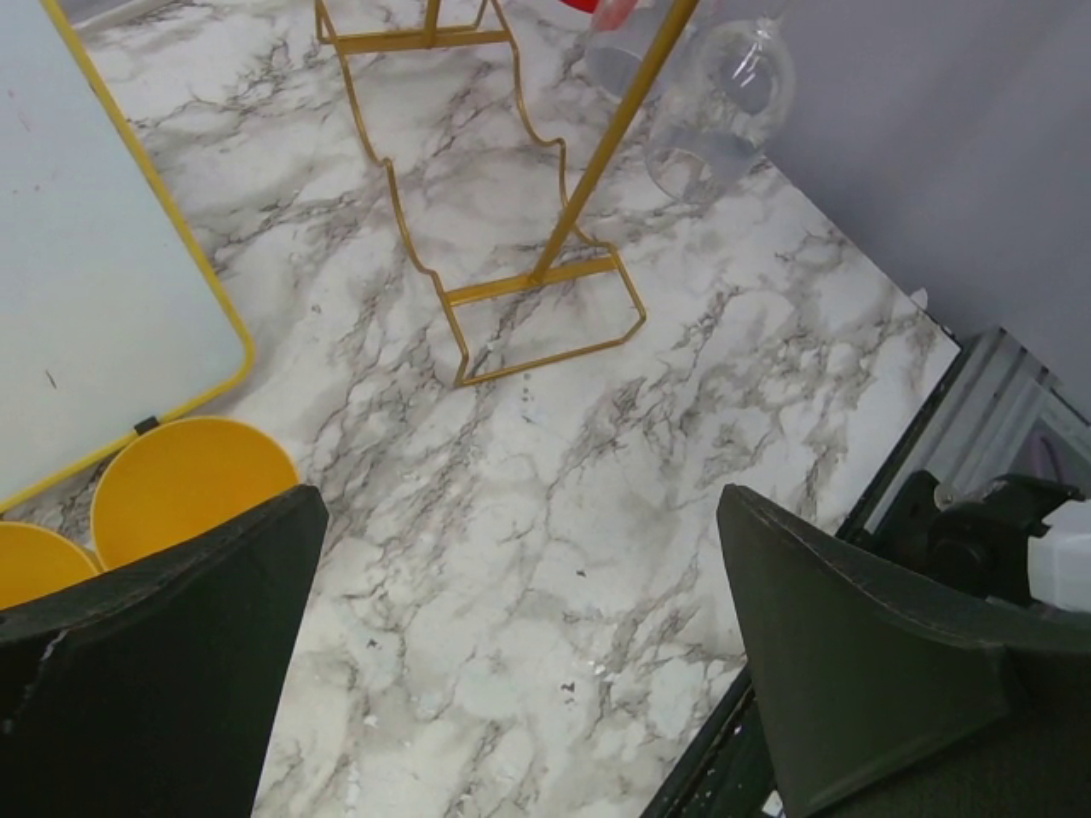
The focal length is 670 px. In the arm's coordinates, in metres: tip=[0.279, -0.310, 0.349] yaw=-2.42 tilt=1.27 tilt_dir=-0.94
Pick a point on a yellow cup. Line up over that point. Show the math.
Yellow cup: at (195, 472)
Spot straight below the gripper: (400, 626)
Gap right in the image ≈ -0.114 m
Gap up in the image ≈ 0.059 m
Image right, in the arm's axes = (cos(yaw), sin(yaw)) = (cos(-2.42), sin(-2.42)) = (-0.751, -0.661)
Image up, in the arm's axes = (-sin(yaw), cos(yaw)) = (0.661, -0.751)
Move = gap right · image right + gap up · image up = -0.114 · (-0.751, -0.661) + 0.059 · (0.661, -0.751) = (0.125, 0.031) m
Goal = tip + move = (0.279, -0.310) + (0.125, 0.031) = (0.404, -0.279) m
Length of the move = √(0.125² + 0.031²) = 0.129 m
Lined up already (within 0.02 m)? 0.129 ≥ 0.02, so no
